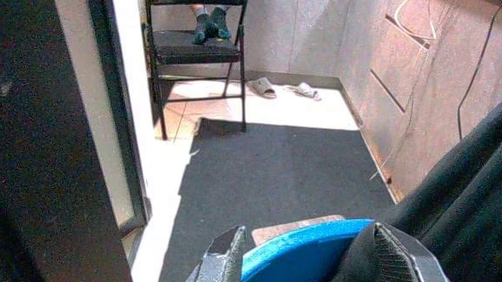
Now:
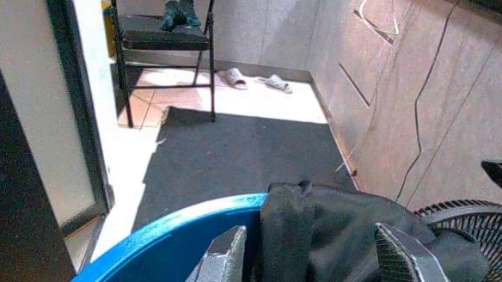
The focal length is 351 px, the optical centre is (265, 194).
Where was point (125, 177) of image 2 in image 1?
[161, 189]
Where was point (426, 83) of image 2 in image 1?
[468, 88]
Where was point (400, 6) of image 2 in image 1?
[437, 10]
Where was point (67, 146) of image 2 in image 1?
[110, 161]
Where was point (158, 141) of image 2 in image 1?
[191, 152]
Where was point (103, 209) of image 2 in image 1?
[142, 221]
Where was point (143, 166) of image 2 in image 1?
[177, 178]
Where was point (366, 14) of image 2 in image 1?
[399, 19]
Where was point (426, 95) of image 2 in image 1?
[468, 101]
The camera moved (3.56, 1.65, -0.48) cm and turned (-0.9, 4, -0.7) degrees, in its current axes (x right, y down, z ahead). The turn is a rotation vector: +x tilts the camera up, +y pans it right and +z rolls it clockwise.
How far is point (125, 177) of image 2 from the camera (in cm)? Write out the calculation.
Same point in image 1: (161, 189)
Lens distortion: small
With the camera's turn undone = (161, 189) rotated by (0.9, -4, 0.7) degrees = (134, 182)
Disparity in x = 134 - 125 = 9 px, too small to triangulate
Depth ~ 124.7 cm
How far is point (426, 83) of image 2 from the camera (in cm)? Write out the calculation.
Same point in image 1: (468, 88)
Lens distortion: small
With the camera's turn undone = (468, 88) rotated by (0.9, -4, 0.7) degrees = (439, 88)
Disparity in x = 439 - 426 = 13 px
Pixels from centre = 439 - 265 = 174 px
Depth = (focal length * move right - pixels from centre * move ahead) / disparity = (351 * 3.56 - 174 * (-0.48)) / 13 = (1249.56 - (-83.52)) / 13 = 1333.08 / 13 = 102.5 cm
